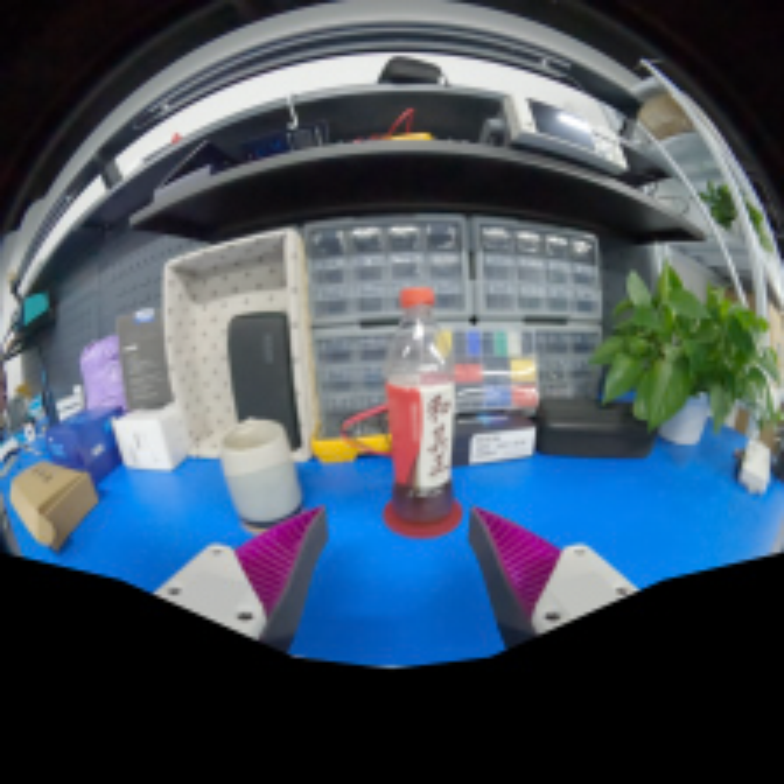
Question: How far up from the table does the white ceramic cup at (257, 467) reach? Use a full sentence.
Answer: The white ceramic cup at (257, 467) rises 0.103 m from the table.

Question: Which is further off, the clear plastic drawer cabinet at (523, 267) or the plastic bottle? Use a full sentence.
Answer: Between the plastic bottle and the clear plastic drawer cabinet at (523, 267), the one that lies farther from the camera is the clear plastic drawer cabinet.

